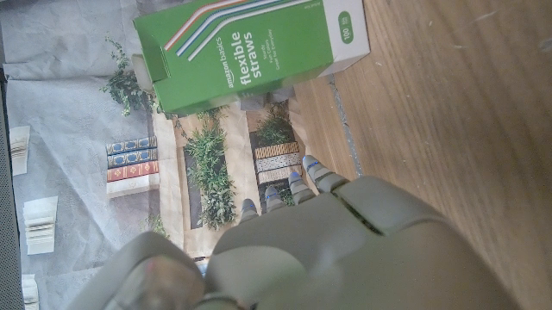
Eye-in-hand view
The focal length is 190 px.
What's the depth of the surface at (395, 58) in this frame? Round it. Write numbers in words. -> Fifteen centimetres.
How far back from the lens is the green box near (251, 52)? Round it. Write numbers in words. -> Seventeen centimetres.
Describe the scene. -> A grey robotic hand reaches over a wooden surface partly covered by a printed sheet. The sheet shows green plants and what look like books. A green and white box of flexible straws lies near the top.
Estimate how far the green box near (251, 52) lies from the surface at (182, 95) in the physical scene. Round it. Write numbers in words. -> Seven centimetres.
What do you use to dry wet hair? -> A towel or hair dryer
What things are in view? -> Robot hand, straw box, printed sheet, wooden surface
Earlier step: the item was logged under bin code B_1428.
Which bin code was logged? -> The logged bin code was B_1428.
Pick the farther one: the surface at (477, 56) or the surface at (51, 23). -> The surface at (51, 23).
